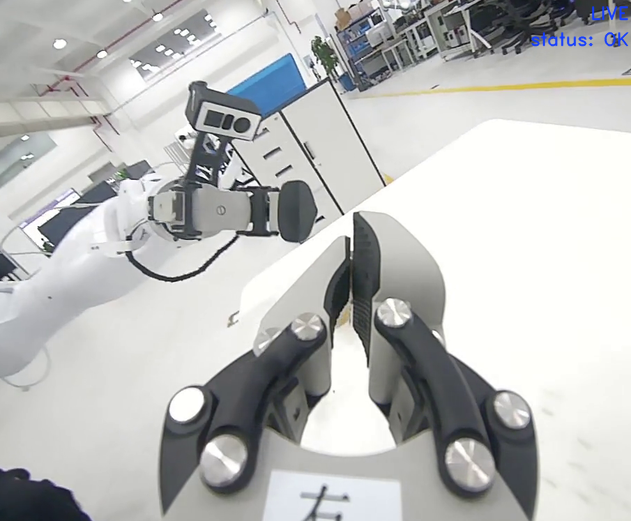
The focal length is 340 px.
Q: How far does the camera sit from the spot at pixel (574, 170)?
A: 0.36 metres
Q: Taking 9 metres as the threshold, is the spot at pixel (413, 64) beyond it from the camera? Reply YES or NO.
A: NO
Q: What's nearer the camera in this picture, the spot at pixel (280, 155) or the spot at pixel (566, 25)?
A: The spot at pixel (280, 155)
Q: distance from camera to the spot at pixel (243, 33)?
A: 5.16 metres
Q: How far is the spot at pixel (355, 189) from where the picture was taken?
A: 2.23 metres
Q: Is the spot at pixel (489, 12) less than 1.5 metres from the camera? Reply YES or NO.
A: NO
